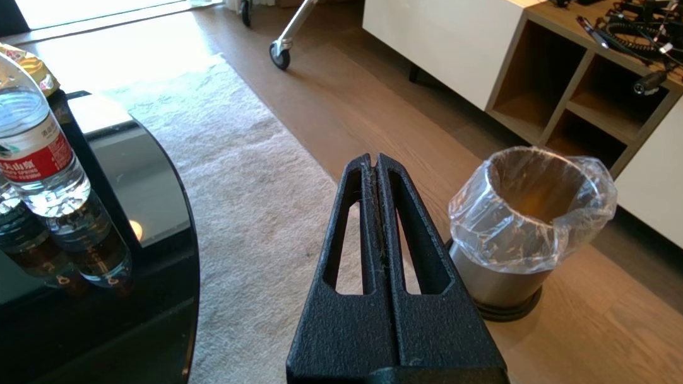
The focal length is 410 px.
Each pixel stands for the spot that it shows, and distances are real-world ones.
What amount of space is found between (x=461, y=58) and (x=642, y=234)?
0.677m

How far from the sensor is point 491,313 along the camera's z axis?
2.870ft

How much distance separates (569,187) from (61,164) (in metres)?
0.799

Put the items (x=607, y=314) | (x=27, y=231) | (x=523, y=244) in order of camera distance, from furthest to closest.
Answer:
1. (x=607, y=314)
2. (x=523, y=244)
3. (x=27, y=231)

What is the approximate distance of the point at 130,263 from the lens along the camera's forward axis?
1.350ft

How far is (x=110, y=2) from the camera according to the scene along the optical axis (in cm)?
175.0

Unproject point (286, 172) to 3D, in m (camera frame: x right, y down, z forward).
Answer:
(-0.153, -0.053, 1.153)

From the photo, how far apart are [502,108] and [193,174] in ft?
2.927

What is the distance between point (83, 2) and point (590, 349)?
2.122 m

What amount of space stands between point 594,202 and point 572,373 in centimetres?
36.3

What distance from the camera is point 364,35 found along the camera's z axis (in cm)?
175.7

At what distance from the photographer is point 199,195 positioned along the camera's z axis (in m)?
1.073

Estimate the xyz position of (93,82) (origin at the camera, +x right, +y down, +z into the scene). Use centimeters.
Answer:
(-85.0, -37.4, 139.7)

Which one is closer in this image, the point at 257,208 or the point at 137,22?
the point at 257,208

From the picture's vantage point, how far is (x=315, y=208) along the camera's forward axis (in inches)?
42.05

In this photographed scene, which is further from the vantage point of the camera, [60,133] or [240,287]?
[240,287]

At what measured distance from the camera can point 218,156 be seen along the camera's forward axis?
1180mm

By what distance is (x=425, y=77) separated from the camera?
1.541m

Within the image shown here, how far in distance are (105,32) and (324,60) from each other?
0.896m

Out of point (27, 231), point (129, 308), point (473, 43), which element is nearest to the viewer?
point (129, 308)

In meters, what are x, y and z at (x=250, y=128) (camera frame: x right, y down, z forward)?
(-0.279, -0.193, 1.269)

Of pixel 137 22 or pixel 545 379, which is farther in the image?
pixel 137 22

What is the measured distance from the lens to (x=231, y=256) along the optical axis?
950 millimetres
